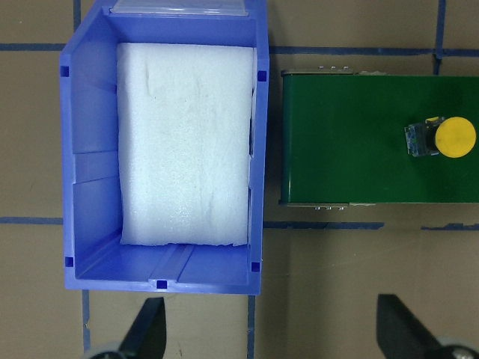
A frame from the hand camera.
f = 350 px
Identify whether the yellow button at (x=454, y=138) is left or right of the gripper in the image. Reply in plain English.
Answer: From what I can see, right.
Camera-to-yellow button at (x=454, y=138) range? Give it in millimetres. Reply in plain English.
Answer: Roughly 328 millimetres.
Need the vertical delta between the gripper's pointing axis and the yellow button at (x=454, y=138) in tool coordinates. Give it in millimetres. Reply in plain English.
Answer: Estimate: 78 millimetres up.
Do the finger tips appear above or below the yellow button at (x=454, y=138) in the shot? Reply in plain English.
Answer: The finger tips appear below the yellow button at (x=454, y=138) in the shot.
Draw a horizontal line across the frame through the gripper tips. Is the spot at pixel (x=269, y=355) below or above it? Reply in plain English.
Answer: The spot at pixel (x=269, y=355) appears below the gripper tips in the frame.
